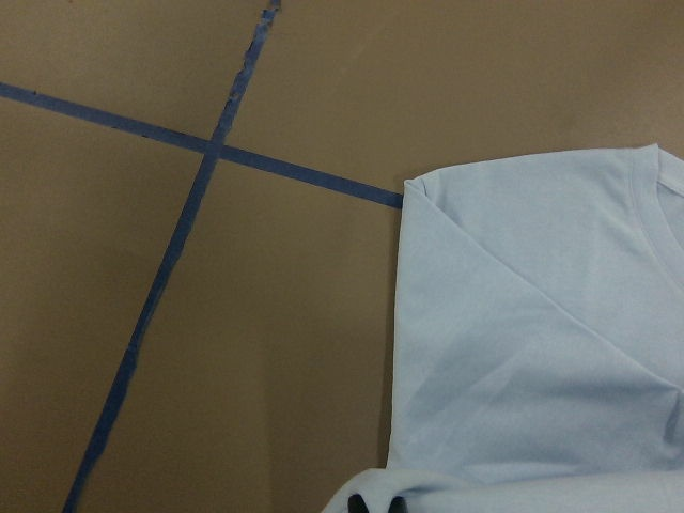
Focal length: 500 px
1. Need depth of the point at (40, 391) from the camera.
29.4 centimetres
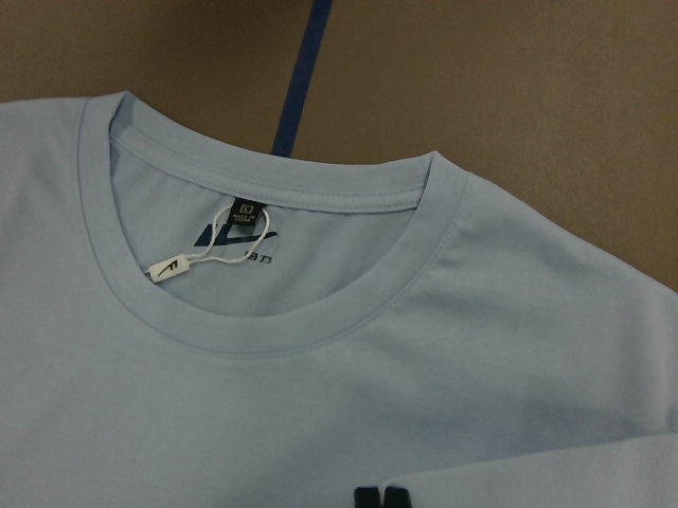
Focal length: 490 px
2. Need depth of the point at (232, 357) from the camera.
22.2 centimetres
